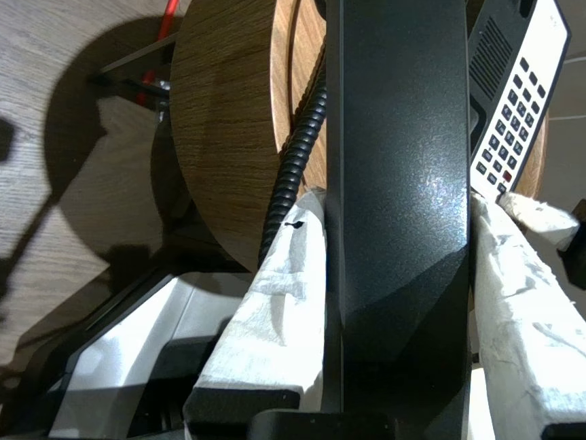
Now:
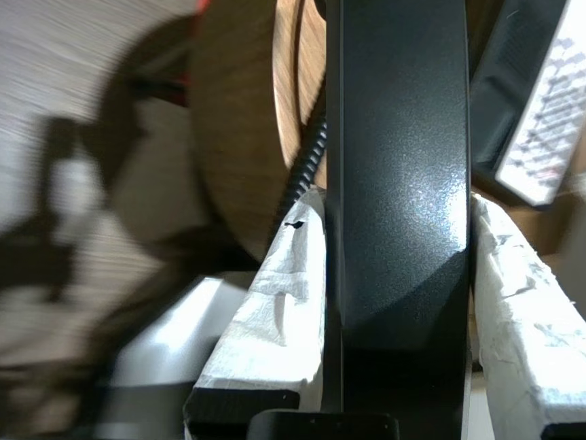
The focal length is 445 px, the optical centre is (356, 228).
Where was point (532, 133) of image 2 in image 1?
[494, 143]
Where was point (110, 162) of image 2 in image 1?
[69, 159]
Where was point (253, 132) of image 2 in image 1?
[244, 122]
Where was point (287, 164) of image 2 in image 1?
[278, 153]
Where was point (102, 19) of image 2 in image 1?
[64, 12]
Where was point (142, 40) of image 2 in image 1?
[106, 37]
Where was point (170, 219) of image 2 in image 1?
[126, 220]
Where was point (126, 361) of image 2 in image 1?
[79, 363]
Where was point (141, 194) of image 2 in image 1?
[97, 194]
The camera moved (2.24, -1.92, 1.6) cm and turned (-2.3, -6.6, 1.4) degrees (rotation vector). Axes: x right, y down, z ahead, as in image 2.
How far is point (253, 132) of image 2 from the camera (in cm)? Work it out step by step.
In image 1: (244, 122)
Lens distortion: small
Corrected for the turn = (244, 122) rotated by (2.3, 6.6, -1.4) degrees = (294, 108)
Disparity in x = 294 - 253 = 41 px
Pixels from centre = 294 - 356 = -62 px
Depth = (focal length * move right - pixels from centre * move ahead) / disparity = (445 * 2.24 - (-62) * 1.6) / 41 = (996.8 - (-99.2)) / 41 = 1096 / 41 = 26.7 cm
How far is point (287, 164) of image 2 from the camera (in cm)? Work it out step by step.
In image 1: (278, 153)
Lens distortion: small
Corrected for the turn = (278, 153) rotated by (2.3, 6.6, -1.4) degrees = (328, 137)
Disparity in x = 328 - 287 = 41 px
Pixels from centre = 328 - 356 = -28 px
Depth = (focal length * move right - pixels from centre * move ahead) / disparity = (445 * 2.24 - (-28) * 1.6) / 41 = (996.8 - (-44.8)) / 41 = 1041.6 / 41 = 25.4 cm
